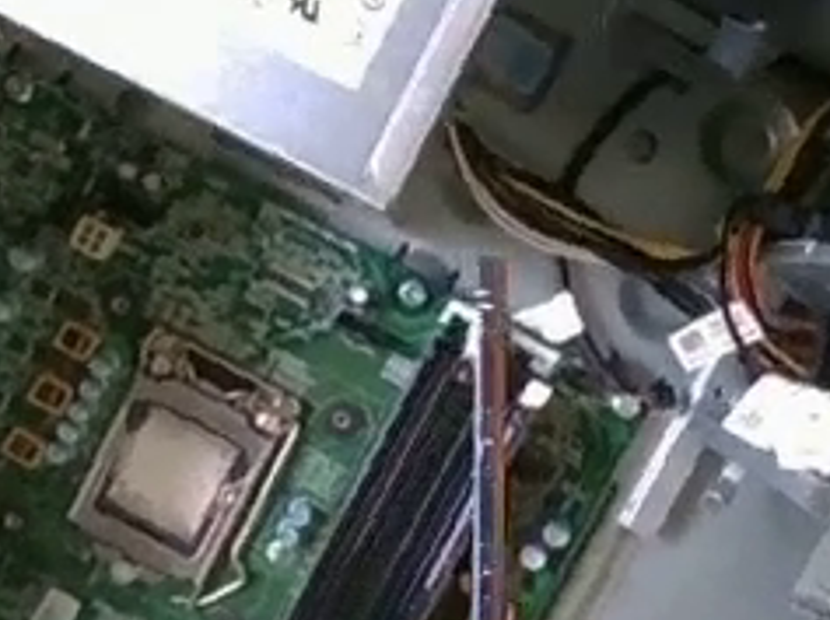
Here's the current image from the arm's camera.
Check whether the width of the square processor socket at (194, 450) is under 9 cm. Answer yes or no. yes
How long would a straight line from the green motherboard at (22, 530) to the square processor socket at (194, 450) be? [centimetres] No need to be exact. 6 cm
